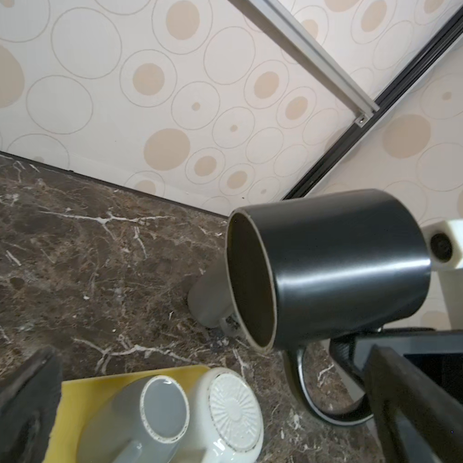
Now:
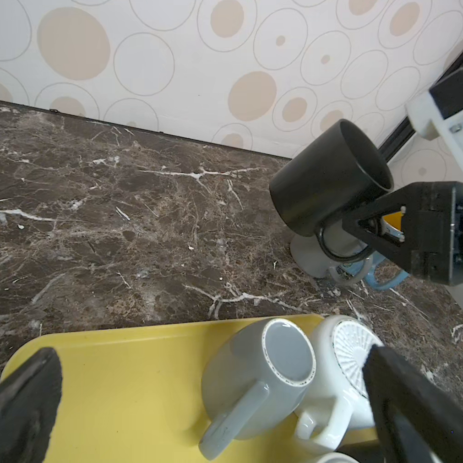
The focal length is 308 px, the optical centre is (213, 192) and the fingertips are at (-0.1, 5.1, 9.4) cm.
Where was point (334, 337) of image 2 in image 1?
[210, 390]
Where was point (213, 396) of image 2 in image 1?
[86, 460]
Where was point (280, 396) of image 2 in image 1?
[151, 454]
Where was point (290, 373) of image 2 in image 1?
[163, 430]
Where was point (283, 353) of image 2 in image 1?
[159, 410]
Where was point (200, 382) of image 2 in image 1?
[76, 445]
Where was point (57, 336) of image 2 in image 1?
out of view
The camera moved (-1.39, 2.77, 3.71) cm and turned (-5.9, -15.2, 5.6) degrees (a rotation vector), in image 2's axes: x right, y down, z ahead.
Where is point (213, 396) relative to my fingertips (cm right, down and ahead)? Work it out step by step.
Same point in image 1: (86, 460)
Lens distortion: small, but non-square pixels can throw off triangulation
Depth ≈ 29.0 cm
Right of the camera ≈ -0.1 cm
Down from the camera ≈ 18.0 cm
Offset = (right, down, depth) - fingertips = (-0.1, 18.0, 29.0) - (-0.1, 5.1, 9.4) = (0.0, 12.9, 19.6) cm
Between the fingers? no
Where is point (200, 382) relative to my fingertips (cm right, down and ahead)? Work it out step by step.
Same point in image 1: (76, 445)
Lens distortion: small
Corrected for the turn = (76, 445) rotated by (5.9, 15.2, -5.6) degrees = (191, 389)
Parallax in x = 191 - 200 = -9 px, too small to triangulate
Depth ≈ 31.4 cm
Right of the camera ≈ -1.3 cm
Down from the camera ≈ 18.1 cm
Offset = (right, down, depth) - fingertips = (-1.3, 18.1, 31.4) - (-0.1, 5.1, 9.4) = (-1.2, 13.0, 22.0) cm
Between the fingers? no
